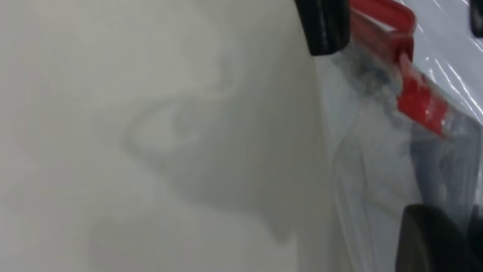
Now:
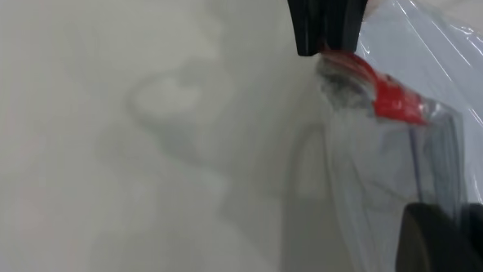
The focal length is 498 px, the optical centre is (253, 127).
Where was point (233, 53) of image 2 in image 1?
[204, 30]
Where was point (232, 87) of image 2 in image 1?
[206, 66]
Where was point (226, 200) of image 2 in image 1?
[210, 184]
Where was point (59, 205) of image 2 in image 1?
[40, 207]
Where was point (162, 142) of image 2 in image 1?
[139, 131]
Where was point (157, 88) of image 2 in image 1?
[128, 76]
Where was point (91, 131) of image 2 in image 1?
[65, 128]
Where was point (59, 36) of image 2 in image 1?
[21, 31]
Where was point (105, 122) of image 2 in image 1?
[78, 117]
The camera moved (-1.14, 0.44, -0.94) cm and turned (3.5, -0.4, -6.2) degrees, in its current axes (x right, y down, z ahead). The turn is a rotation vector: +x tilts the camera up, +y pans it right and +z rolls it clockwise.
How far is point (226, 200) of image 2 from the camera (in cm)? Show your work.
Match in image 1: (210, 184)
Lens distortion: small
Corrected for the turn = (210, 184) rotated by (-3.5, 0.4, 6.2) degrees = (206, 210)
Shift in x = 206 - 226 = -20 px
Pixels from centre = 206 - 253 = -47 px
Depth = (focal length * move right - pixels from centre * move ahead) / shift = (498 * (-1.14) - (-47) * (-0.94)) / (-20) = (-567.72 - 44.18) / (-20) = -611.9 / (-20) = 30.6 cm
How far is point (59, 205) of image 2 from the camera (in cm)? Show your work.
Match in image 1: (40, 207)
Lens distortion: small
Corrected for the turn = (40, 207) rotated by (-3.5, 0.4, 6.2) degrees = (33, 215)
Shift in x = 33 - 59 = -26 px
Pixels from centre = 33 - 253 = -220 px
Depth = (focal length * move right - pixels from centre * move ahead) / shift = (498 * (-1.14) - (-220) * (-0.94)) / (-26) = (-567.72 - 206.8) / (-26) = -774.52 / (-26) = 29.8 cm
